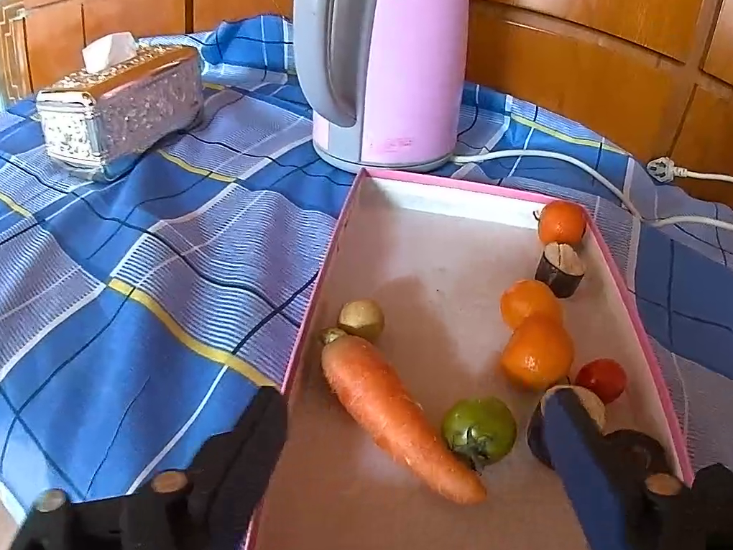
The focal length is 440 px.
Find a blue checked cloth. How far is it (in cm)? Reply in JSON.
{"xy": [88, 330], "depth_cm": 21.4}
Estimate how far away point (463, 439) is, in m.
0.175
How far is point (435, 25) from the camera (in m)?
0.317
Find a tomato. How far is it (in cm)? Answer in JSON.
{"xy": [604, 375], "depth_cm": 21.5}
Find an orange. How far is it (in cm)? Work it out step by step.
Position in the image: (527, 297)
Edge pixels: (500, 307), (557, 298)
Span in the image = sqrt((557 - 500)^2 + (307 - 298)^2) = 58 px
Actual span: about 3.4 cm
Depth = focal length * actual span / span in the image = 440 * 3.4 / 58 = 25.8 cm
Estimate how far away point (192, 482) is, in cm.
7.0
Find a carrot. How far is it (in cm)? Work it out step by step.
Position in the image: (364, 382)
Edge pixels: (376, 444), (421, 409)
Span in the image = sqrt((421 - 376)^2 + (444 - 409)^2) = 57 px
Actual span: about 2.5 cm
Depth = focal length * actual span / span in the image = 440 * 2.5 / 57 = 19.3 cm
